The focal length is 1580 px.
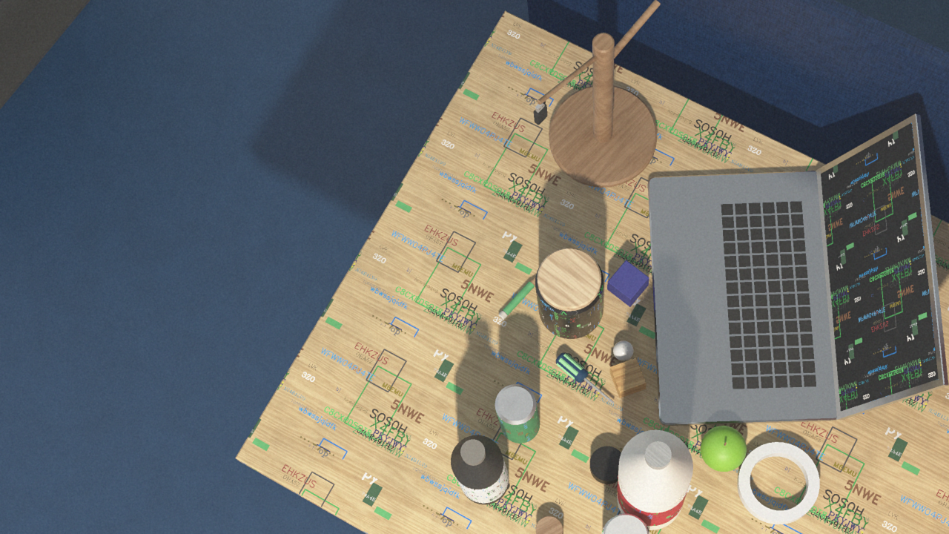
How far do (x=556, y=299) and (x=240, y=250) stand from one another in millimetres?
1343

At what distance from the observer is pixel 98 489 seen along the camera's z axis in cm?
311.7

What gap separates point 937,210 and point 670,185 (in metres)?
0.44

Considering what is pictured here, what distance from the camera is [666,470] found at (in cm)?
182.6

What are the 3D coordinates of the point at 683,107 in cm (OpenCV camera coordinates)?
(30.0, -22.7, 226.0)

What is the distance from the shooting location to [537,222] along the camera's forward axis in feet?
7.30

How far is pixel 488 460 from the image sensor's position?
1.95 meters

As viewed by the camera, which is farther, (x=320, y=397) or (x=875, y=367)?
(x=320, y=397)

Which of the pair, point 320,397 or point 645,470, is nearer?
point 645,470

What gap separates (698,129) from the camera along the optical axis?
2.25 meters

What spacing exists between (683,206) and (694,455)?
348 millimetres

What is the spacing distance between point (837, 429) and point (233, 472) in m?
1.40

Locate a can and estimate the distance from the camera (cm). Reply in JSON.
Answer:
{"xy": [517, 413], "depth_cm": 201.1}

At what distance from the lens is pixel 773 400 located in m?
2.11

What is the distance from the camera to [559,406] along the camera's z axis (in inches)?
84.48

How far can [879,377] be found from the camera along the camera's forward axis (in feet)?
6.65

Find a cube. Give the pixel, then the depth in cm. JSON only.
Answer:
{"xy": [628, 377], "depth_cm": 211.2}

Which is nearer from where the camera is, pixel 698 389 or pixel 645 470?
pixel 645 470

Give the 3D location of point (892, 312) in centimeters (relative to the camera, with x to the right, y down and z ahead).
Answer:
(53.3, 5.8, 201.6)
